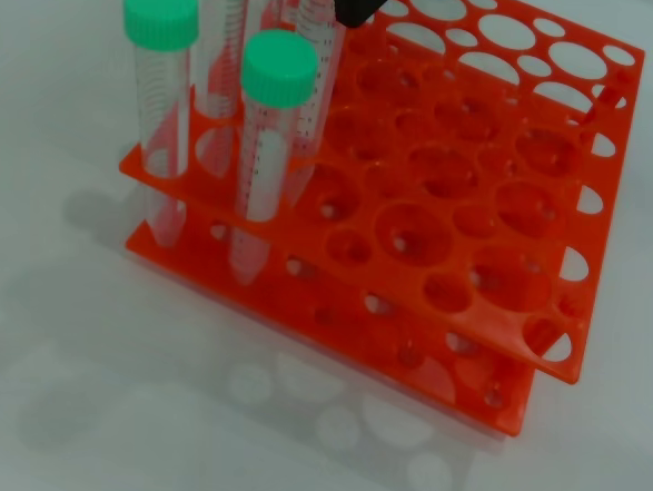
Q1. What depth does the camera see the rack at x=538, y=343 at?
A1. The camera sees the rack at x=538, y=343 at a depth of 23.0 centimetres.

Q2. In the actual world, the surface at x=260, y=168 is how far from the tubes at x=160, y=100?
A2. The tubes at x=160, y=100 lies at a distance from the surface at x=260, y=168 of about 3.7 centimetres.

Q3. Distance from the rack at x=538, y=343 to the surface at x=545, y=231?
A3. The Euclidean distance from the surface at x=545, y=231 to the rack at x=538, y=343 measures 5.2 centimetres.

